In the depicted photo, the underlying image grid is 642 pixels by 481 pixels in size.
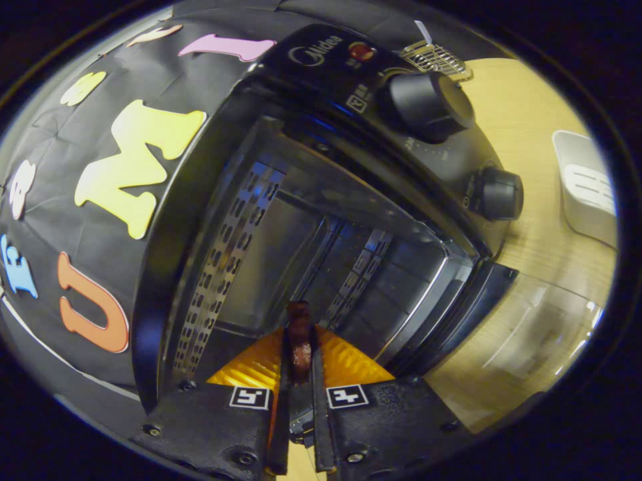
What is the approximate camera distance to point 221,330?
1.109ft

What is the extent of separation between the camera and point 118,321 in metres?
0.361

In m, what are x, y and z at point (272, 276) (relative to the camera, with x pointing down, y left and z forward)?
(0.081, 0.096, 0.414)

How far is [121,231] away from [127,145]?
10.26 inches

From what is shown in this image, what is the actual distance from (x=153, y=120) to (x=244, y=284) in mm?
533

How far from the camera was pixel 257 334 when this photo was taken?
0.365 m

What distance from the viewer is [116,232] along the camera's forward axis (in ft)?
1.140

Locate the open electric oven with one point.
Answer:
(293, 220)

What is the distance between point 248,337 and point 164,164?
0.479 meters

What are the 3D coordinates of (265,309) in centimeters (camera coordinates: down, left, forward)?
(15.6, 10.7, 39.4)

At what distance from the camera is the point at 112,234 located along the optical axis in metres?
0.343

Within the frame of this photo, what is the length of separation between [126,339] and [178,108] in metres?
0.767

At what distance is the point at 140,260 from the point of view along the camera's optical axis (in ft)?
1.253

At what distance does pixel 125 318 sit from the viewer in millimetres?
371

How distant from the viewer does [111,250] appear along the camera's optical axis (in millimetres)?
345
